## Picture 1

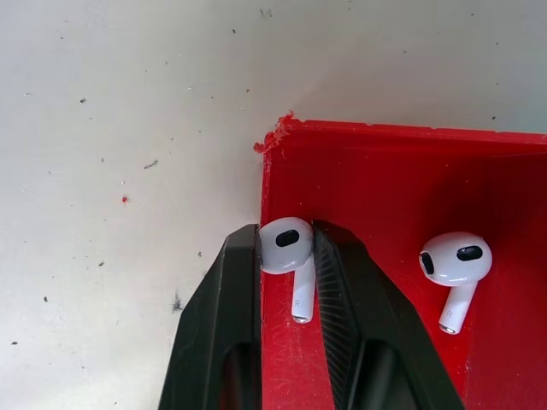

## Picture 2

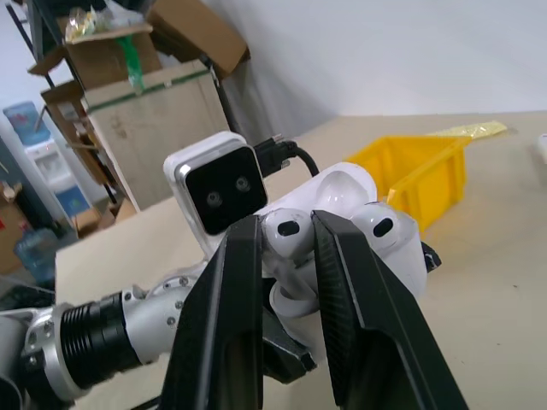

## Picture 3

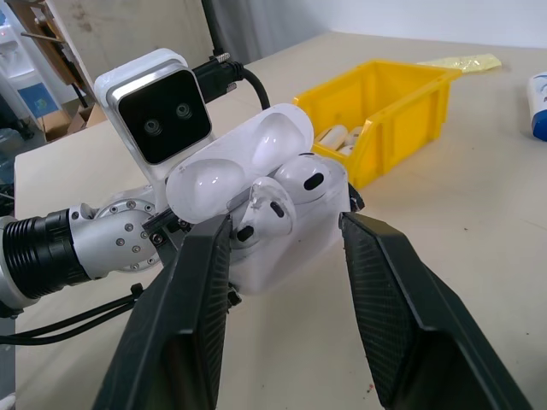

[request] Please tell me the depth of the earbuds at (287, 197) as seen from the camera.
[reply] Its depth is about 10.6 cm.
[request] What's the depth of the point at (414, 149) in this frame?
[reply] The point at (414, 149) sits about 38.7 cm away.
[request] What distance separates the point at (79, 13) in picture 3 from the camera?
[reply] It's 88.2 cm away.
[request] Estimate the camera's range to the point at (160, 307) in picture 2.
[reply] Maybe 22.8 cm.
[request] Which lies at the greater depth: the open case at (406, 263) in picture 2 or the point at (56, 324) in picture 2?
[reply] The point at (56, 324) in picture 2 is farther.
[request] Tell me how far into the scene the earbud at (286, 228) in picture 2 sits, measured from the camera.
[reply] 9.8 cm or so.
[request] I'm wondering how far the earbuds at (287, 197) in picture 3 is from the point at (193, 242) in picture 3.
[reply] Somewhere around 4.0 cm.
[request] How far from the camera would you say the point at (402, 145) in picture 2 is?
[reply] Depth: 46.1 cm.
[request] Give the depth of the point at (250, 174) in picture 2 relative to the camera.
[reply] That's 19.5 cm.
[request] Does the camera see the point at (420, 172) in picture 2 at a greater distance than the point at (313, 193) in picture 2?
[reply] Yes
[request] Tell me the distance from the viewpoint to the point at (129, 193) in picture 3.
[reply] It's about 23.6 cm away.
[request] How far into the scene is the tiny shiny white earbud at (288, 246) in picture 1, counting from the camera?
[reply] 9.2 cm from the camera.
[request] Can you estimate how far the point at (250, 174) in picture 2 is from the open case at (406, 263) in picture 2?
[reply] Somewhere around 10.8 cm.
